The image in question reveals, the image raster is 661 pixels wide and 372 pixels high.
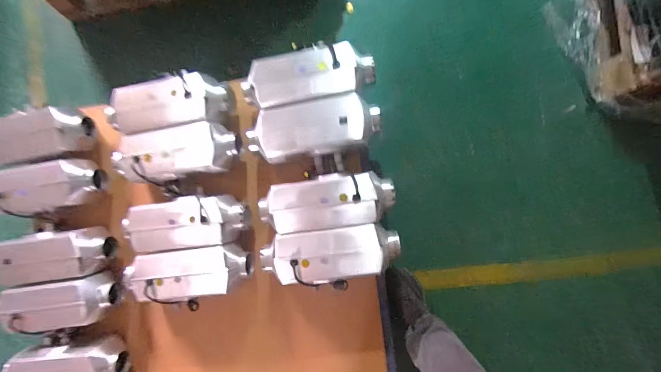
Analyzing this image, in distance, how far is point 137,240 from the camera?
925 millimetres

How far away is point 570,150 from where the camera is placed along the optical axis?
1129 mm

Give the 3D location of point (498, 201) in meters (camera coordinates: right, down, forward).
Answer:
(0.618, 0.057, 1.206)

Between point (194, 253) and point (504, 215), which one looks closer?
point (194, 253)

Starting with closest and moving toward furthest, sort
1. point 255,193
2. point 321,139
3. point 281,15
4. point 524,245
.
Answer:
point 321,139 < point 255,193 < point 524,245 < point 281,15

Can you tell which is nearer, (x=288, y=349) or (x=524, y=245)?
(x=288, y=349)

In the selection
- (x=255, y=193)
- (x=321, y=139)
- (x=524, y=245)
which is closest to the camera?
(x=321, y=139)

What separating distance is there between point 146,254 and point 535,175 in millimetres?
1307

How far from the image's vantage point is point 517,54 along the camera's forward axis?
116.1 centimetres

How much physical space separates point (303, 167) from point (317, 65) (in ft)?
0.942

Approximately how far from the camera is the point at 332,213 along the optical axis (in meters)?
0.875

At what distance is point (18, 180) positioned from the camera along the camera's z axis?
0.939 meters

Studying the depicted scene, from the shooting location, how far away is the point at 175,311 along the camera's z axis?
41.99 inches

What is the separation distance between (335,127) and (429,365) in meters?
0.666

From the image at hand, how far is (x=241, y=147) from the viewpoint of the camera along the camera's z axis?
0.996 m

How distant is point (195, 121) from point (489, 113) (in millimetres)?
1024

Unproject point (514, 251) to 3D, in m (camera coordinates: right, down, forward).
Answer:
(0.649, 0.232, 1.162)

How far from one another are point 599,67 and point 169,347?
5.617 ft

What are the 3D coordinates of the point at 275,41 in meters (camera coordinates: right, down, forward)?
(-0.231, -0.601, 1.324)

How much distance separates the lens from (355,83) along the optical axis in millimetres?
887

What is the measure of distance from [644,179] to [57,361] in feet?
6.359

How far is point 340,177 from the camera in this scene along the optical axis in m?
0.880

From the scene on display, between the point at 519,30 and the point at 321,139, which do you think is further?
the point at 519,30
